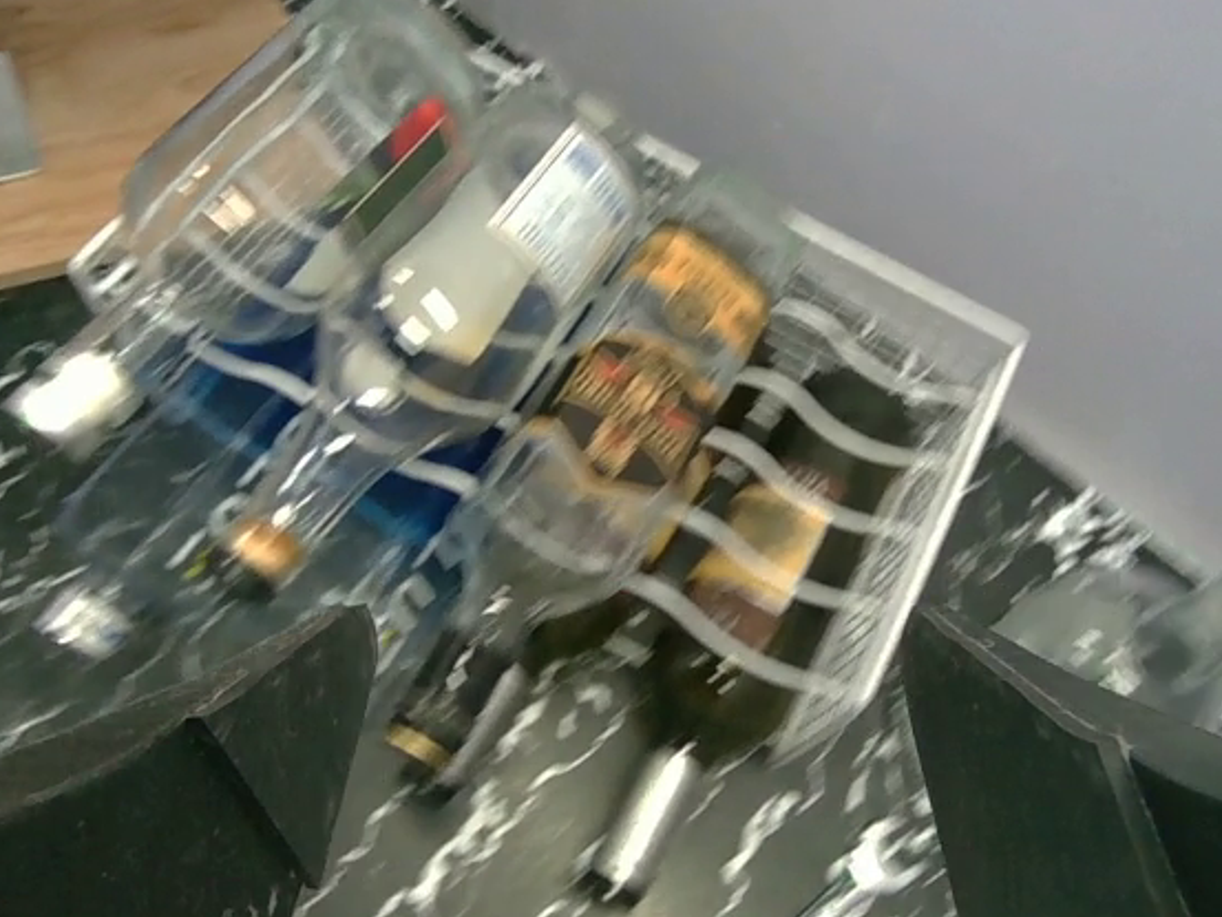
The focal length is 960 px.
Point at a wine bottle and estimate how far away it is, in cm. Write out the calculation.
Position in the image: (573, 504)
Endpoints: (514, 435), (664, 536)
Apparent size = √((664 − 514)² + (536 − 435)²) = 181 px
Physical size ≈ 7.0 cm
Distance from the camera = focal length × physical size / apparent size = 960 × 7.0 / 181 = 37.1 cm
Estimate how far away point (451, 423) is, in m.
0.398
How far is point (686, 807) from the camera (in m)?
0.441
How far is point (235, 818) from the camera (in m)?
0.099
